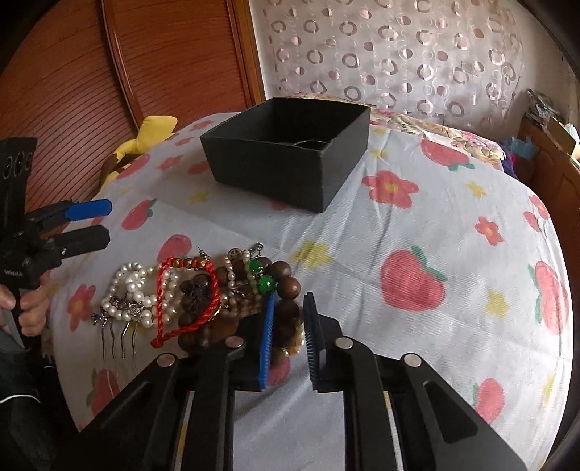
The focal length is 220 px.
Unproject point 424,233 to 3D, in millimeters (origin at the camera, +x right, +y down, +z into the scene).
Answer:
(106, -9, 152)

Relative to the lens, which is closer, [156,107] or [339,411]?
[339,411]

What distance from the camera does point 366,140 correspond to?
0.704 feet

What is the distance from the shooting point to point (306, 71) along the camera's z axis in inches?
62.64

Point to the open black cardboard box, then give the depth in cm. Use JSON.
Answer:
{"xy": [286, 152], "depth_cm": 14.6}

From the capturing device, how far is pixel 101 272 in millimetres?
166

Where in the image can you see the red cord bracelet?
[189, 301]

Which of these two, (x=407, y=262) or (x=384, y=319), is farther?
(x=407, y=262)

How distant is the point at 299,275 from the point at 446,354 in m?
0.11

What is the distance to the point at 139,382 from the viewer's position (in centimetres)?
5.0

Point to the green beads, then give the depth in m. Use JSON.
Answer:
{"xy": [263, 277], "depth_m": 0.129}

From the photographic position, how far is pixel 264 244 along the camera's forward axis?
164 mm

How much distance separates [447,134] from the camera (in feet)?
2.69

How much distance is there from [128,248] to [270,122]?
0.22 metres

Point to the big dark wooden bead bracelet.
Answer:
(288,290)

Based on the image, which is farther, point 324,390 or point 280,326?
point 280,326

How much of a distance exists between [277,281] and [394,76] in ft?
6.57

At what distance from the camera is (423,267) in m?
0.13

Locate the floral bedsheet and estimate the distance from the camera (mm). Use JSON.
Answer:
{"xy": [417, 225], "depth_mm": 158}

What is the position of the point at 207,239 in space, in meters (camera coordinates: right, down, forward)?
(-0.066, -0.004, 0.175)

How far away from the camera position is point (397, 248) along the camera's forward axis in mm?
147

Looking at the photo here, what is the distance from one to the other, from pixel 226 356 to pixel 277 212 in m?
0.13
